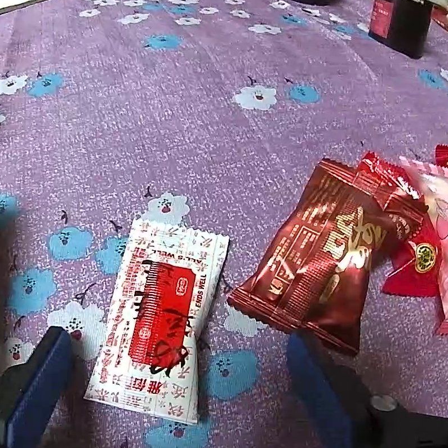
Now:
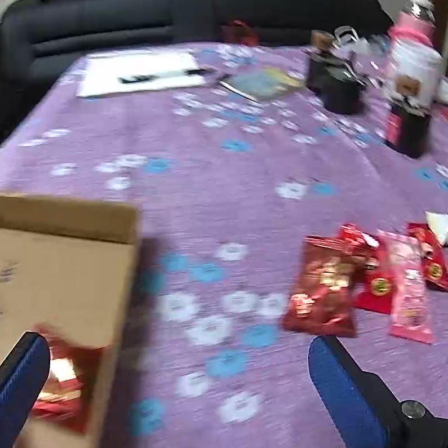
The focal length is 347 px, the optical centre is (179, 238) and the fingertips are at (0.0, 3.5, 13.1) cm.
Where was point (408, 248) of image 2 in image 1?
[447, 187]
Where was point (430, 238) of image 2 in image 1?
out of view
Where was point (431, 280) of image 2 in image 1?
out of view
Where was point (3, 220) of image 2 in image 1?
out of view
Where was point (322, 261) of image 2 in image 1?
[332, 207]
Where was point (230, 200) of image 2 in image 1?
[155, 121]
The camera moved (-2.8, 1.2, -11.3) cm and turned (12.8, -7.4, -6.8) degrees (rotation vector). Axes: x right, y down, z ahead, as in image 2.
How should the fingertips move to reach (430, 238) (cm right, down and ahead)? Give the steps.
In image 1: out of view, so can't triangulate
Estimated depth ≈ 23.7 cm
Right of the camera ≈ 21.3 cm
Down from the camera ≈ 0.0 cm
From the fingertips = (right, down, depth) − fingertips = (21.3, 0.0, 23.7) − (0.0, 3.5, 13.1) = (21.3, -3.5, 10.6) cm
Between the fingers? no
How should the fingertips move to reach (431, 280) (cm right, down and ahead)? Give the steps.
In image 1: out of view, so can't triangulate
Estimated depth ≈ 21.8 cm
Right of the camera ≈ 19.8 cm
Down from the camera ≈ 3.3 cm
From the fingertips = (right, down, depth) − fingertips = (19.8, 3.3, 21.8) − (0.0, 3.5, 13.1) = (19.8, -0.2, 8.7) cm
Between the fingers? no
